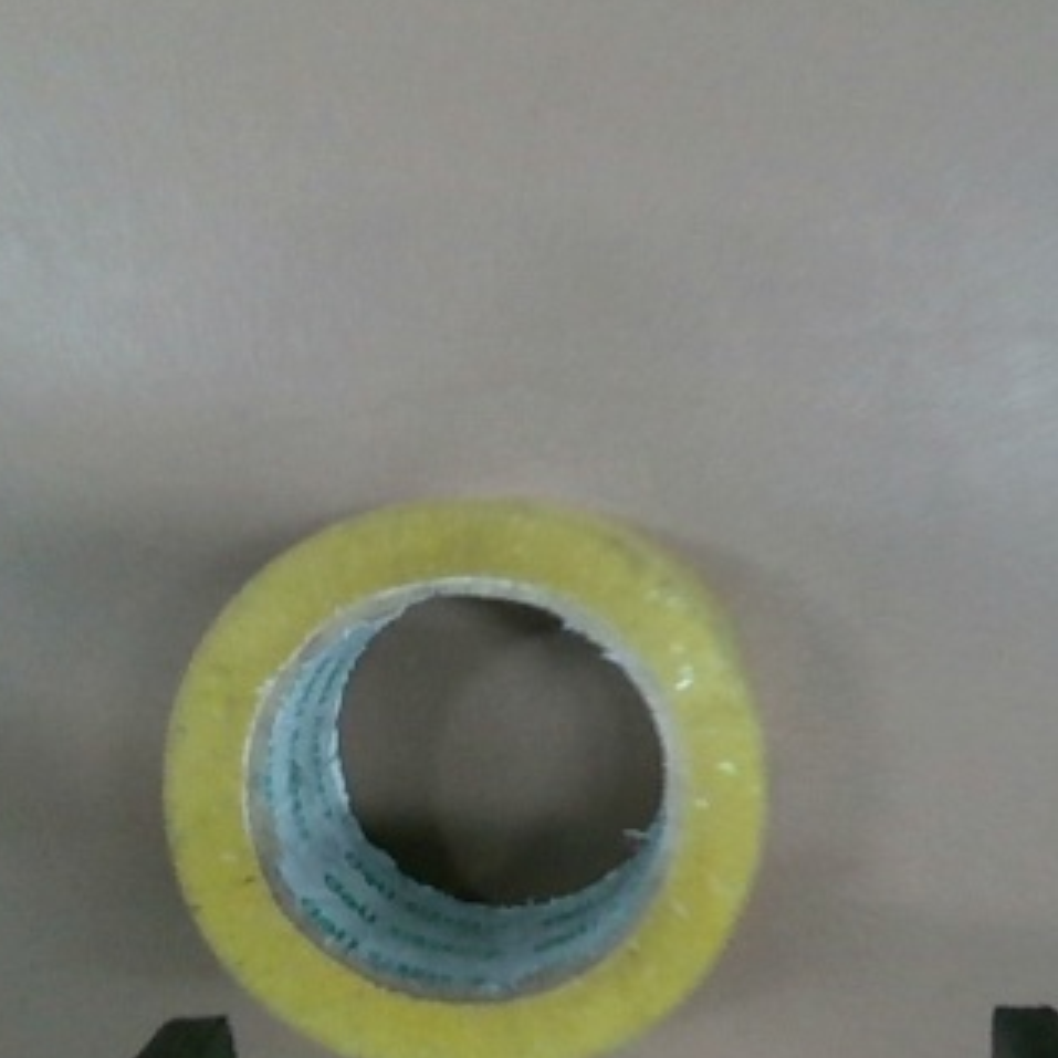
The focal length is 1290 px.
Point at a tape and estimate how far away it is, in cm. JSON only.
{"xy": [439, 986], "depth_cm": 23.7}
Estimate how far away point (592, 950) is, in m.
0.24
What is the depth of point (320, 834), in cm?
25.6
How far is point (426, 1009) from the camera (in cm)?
23.1
